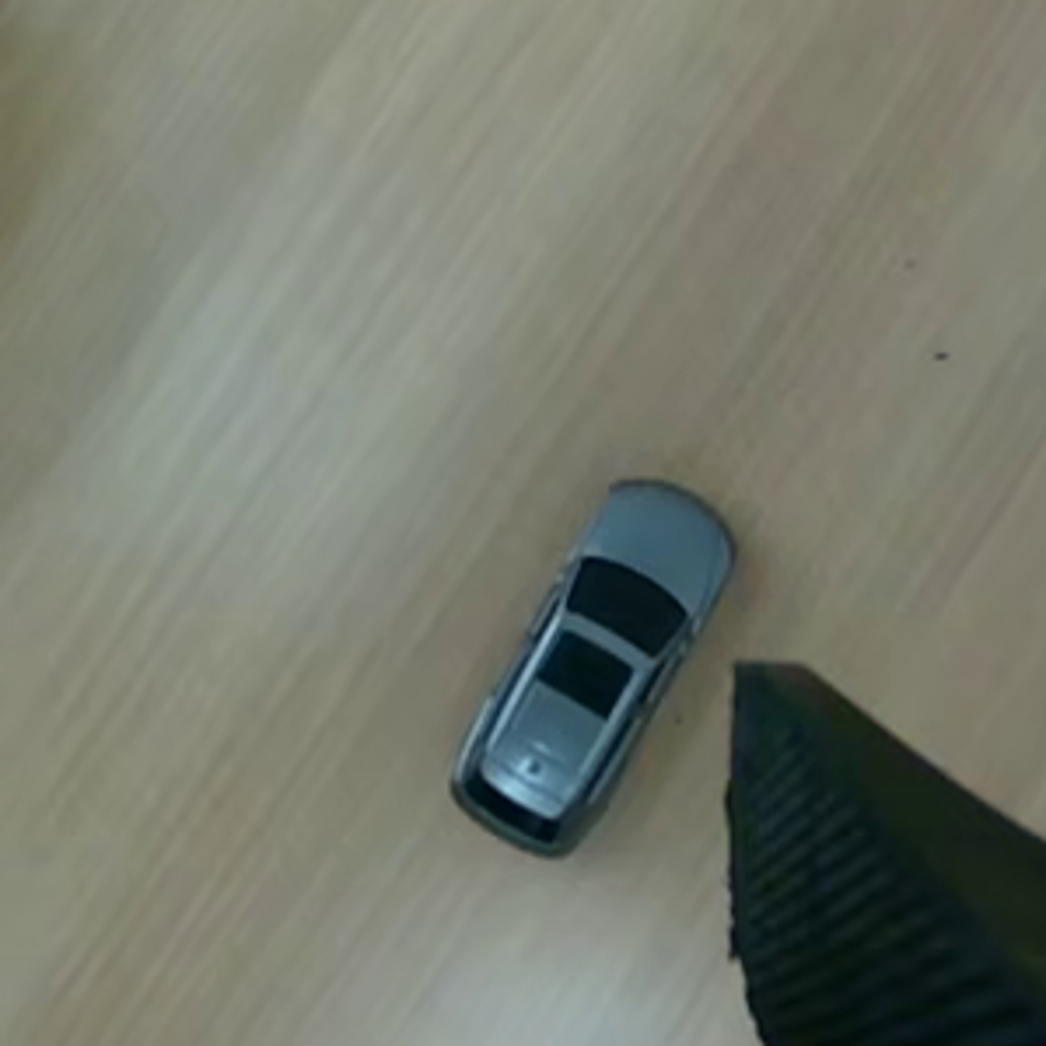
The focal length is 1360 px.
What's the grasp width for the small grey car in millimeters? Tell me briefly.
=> Looks like 23 mm.
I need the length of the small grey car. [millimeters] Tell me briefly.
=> Approximately 66 mm.
